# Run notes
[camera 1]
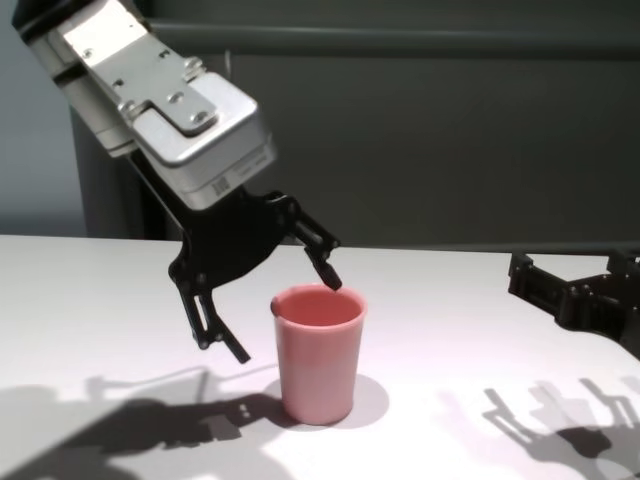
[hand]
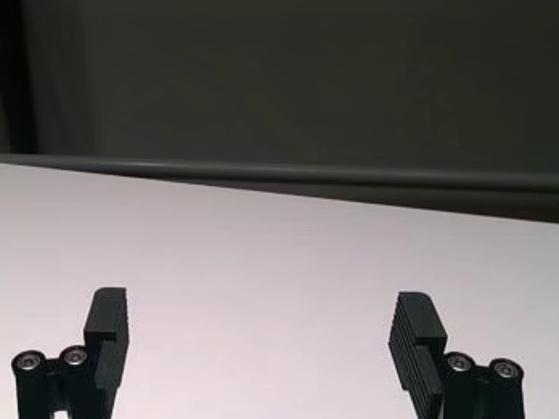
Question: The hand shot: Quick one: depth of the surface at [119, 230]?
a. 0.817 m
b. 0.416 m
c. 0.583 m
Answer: b.

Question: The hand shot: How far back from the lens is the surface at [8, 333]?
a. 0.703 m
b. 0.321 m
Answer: b.

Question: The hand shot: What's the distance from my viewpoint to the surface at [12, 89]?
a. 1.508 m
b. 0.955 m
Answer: b.

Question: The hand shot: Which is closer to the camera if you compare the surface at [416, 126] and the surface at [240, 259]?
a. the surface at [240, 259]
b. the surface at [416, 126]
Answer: a.

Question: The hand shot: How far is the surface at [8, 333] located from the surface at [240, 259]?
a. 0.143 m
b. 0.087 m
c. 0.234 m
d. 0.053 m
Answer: a.

